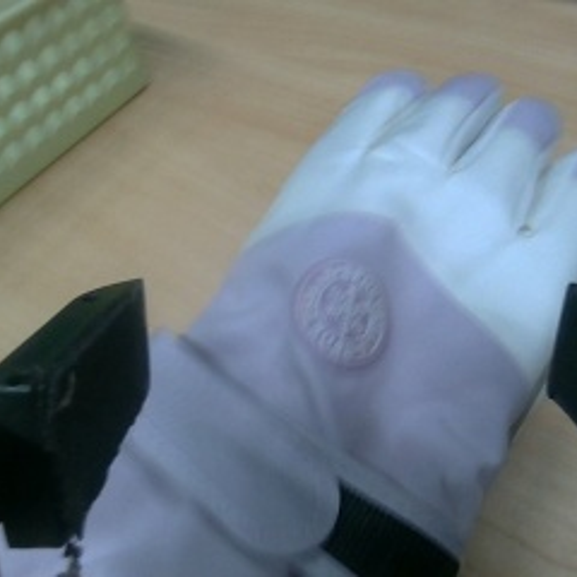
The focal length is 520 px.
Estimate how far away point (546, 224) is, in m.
0.159
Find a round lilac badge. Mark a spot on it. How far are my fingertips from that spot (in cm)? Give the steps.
Where the fingertips would meet: pixel (338, 318), depth: about 11.2 cm
Round lilac badge: pixel (340, 313), depth: about 14.4 cm
Forward = object depth - fingertip depth = 14.4 - 11.2 = 3.2 cm
Right of the fingertips: about 0.3 cm
Down from the fingertips: about 0.1 cm
Straight-line distance = sqrt(forward^2 + right^2 + down^2) = sqrt(3.2^2 + 0.3^2 + 0.1^2) = 3.2 cm
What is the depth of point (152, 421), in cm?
13.0
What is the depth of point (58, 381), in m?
0.065
